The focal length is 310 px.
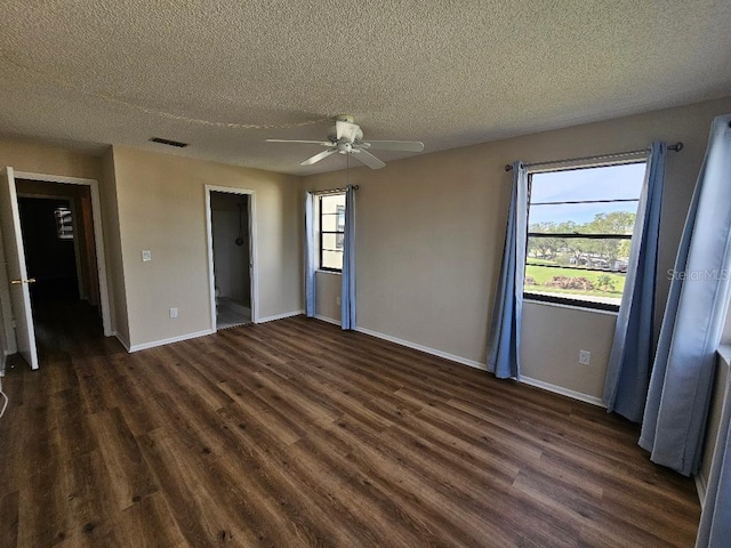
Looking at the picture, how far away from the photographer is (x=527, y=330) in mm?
3076

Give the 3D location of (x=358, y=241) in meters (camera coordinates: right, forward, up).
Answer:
(-0.11, 4.53, 0.47)

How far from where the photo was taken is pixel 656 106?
89.1 inches

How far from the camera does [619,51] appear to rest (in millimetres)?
1623

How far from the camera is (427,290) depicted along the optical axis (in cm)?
382

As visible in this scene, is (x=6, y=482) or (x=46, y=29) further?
(x=6, y=482)

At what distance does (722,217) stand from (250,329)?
4.95 m

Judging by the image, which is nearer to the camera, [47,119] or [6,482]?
[6,482]

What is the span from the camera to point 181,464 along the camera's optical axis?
1.99 m

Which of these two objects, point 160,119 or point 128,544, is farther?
point 160,119

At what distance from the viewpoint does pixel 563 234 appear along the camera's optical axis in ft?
9.46

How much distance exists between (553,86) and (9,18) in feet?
9.41

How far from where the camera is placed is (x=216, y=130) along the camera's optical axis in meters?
2.89

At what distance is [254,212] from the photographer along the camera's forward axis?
4754 millimetres

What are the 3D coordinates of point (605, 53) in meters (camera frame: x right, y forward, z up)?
(1.27, 1.64, 1.17)

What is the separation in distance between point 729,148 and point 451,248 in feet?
6.98

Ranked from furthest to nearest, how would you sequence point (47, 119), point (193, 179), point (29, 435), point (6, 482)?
point (193, 179) > point (47, 119) > point (29, 435) > point (6, 482)

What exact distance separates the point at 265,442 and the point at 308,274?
3264mm

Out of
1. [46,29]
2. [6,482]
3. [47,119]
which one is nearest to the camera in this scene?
[46,29]

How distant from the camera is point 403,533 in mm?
1552

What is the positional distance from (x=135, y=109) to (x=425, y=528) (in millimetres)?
3410

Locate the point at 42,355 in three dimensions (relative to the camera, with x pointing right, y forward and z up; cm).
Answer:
(-373, 358, -94)

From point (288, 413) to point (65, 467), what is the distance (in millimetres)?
1384
